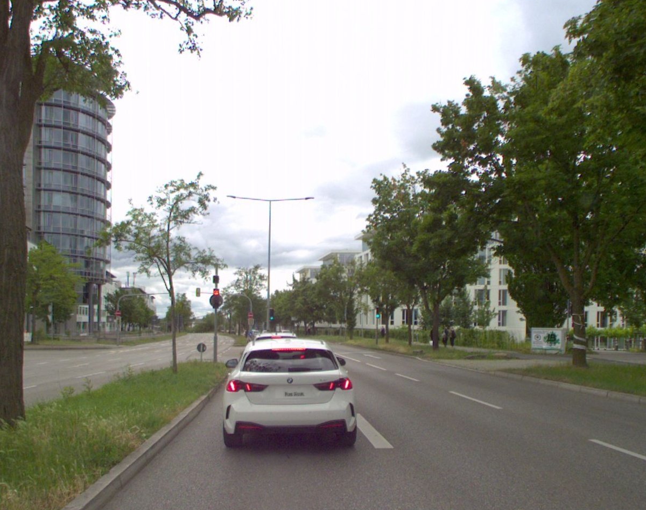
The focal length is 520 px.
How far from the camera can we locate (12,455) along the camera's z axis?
475 cm

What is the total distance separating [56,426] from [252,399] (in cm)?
257

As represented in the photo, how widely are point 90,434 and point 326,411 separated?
116 inches

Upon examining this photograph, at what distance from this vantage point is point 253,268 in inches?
3136

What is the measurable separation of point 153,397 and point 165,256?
6.24 m

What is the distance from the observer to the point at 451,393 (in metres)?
12.8

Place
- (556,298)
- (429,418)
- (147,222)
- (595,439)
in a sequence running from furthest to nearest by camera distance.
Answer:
(556,298), (147,222), (429,418), (595,439)

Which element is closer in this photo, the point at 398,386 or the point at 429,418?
the point at 429,418

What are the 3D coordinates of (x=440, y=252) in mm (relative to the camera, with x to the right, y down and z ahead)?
(4360, 4, 20727)

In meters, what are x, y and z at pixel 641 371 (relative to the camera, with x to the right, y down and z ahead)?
(8.95, 3.33, 15.38)

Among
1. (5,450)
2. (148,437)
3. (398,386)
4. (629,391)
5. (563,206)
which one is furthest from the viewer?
(563,206)

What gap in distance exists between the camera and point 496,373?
58.9ft

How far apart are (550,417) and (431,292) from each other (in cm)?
2350

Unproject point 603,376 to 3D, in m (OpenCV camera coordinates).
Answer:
(7.26, 3.20, 14.13)

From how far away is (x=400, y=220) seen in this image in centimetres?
3294

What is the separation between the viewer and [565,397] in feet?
39.1

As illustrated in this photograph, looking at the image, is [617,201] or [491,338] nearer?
[617,201]

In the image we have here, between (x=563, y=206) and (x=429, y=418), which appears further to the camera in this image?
(x=563, y=206)

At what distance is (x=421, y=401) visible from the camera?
1127 cm

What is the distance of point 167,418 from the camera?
7.87 metres

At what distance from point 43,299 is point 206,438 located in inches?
2074

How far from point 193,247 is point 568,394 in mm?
10811

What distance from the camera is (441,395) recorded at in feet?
41.0
